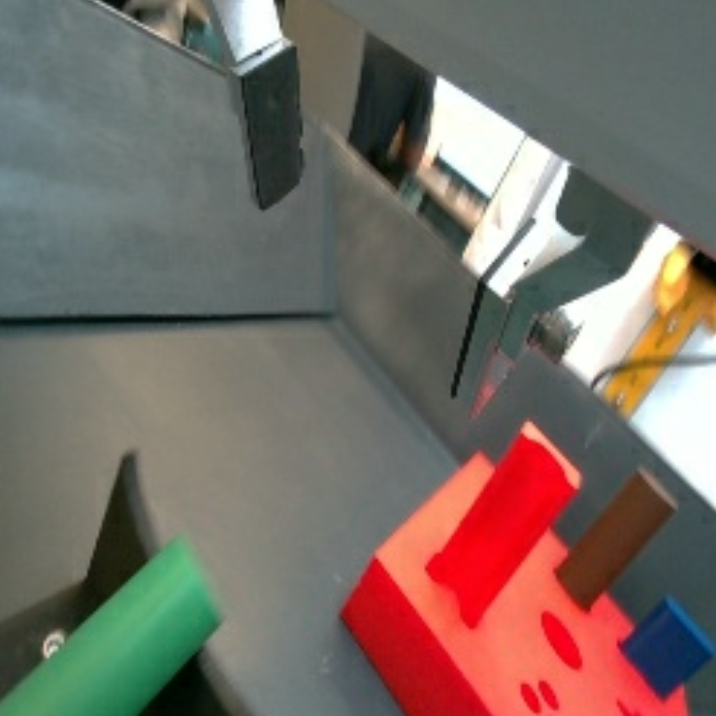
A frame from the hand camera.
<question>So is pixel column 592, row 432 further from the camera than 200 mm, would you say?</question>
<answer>Yes</answer>
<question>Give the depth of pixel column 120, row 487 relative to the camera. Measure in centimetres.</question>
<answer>20.1 cm</answer>
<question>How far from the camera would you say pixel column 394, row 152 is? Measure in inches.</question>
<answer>66.2 in</answer>
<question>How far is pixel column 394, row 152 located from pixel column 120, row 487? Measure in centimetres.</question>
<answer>162.1 cm</answer>
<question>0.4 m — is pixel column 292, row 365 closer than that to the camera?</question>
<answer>No</answer>
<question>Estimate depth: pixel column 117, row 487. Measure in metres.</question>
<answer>0.203 m</answer>
